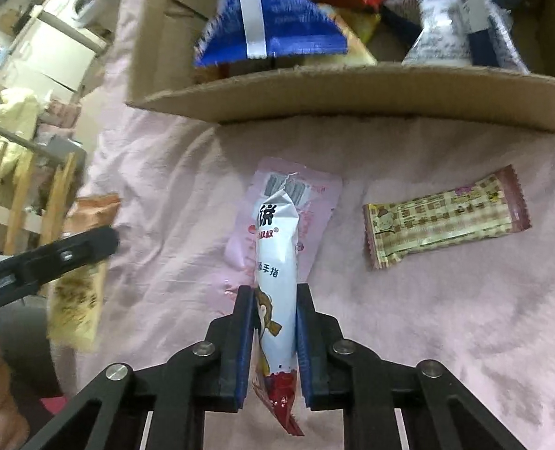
<question>Measure the straight-line distance from the white rice-cracker packet at pixel (277, 265) to the blue bag at pixel (271, 18). In cm, please. A rough figure will do.</question>
<answer>11 cm</answer>
<question>Please compute the straight-line distance between the pink bedsheet at pixel (495, 330) and the surface at (162, 105). In cm, please. A rough figure will do.</question>
<answer>23 cm</answer>
<question>Find the distance between the surface at (402, 217) and the surface at (176, 198). In cm, please. A rough figure will do.</question>
<answer>17 cm</answer>
